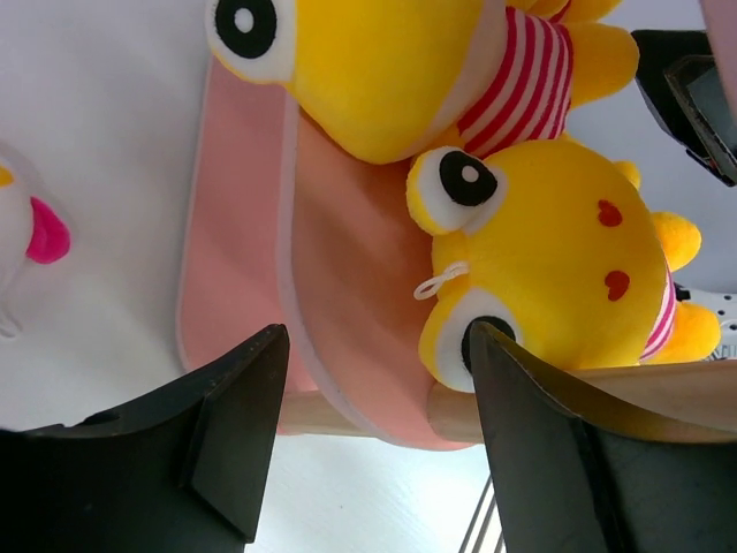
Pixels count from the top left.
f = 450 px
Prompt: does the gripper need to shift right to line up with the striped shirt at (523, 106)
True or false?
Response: true

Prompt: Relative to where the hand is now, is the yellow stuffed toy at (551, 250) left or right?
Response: right

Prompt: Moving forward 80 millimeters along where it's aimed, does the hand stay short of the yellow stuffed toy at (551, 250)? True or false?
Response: false

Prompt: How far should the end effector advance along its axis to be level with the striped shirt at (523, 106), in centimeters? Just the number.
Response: 10.6

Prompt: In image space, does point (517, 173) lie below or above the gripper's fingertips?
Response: above

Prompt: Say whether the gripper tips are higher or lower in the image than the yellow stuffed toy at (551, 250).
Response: lower

